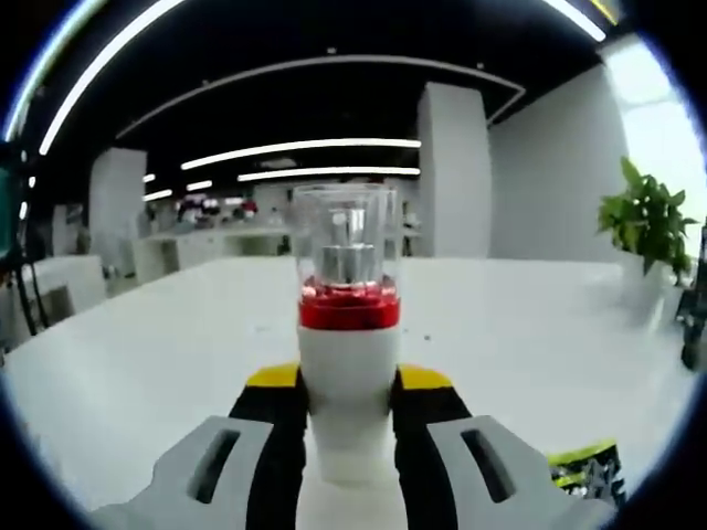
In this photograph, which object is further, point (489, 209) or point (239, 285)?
point (489, 209)

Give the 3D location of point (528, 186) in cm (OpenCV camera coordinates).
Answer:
(219.4, -97.7, 218.2)

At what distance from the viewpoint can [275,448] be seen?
5.2 cm

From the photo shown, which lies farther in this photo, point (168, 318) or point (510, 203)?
point (510, 203)

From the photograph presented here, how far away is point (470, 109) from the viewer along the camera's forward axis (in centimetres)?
201.4

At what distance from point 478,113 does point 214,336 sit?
3037 millimetres

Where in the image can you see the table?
[143,353]

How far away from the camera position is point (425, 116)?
90.90 inches

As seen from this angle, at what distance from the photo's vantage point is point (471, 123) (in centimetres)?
205.5

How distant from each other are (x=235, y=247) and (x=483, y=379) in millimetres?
2832

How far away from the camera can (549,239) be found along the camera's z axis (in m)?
1.881

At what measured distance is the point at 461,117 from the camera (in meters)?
2.061

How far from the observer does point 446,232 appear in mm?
2389

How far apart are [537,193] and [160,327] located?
318.7 cm

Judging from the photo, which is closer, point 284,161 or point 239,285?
point 239,285

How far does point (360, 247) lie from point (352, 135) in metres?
4.567

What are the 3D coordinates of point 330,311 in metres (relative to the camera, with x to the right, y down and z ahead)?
(-0.007, 0.017, 0.081)

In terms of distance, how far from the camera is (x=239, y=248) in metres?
2.619

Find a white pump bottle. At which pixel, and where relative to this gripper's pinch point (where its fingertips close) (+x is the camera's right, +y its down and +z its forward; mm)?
[348,381], offset (-13, -9, -44)
